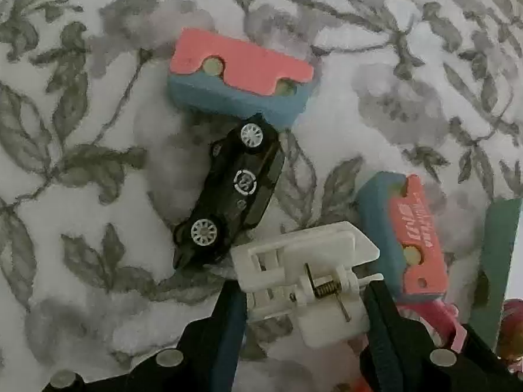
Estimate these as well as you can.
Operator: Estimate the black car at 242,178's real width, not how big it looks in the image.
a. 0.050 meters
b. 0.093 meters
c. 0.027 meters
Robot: c
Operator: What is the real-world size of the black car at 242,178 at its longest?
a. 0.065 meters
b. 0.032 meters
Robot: a
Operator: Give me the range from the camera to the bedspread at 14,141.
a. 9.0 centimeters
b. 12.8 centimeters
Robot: b
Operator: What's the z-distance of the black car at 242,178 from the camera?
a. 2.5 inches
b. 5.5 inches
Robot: b
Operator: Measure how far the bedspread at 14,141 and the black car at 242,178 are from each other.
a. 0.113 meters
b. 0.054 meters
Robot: a
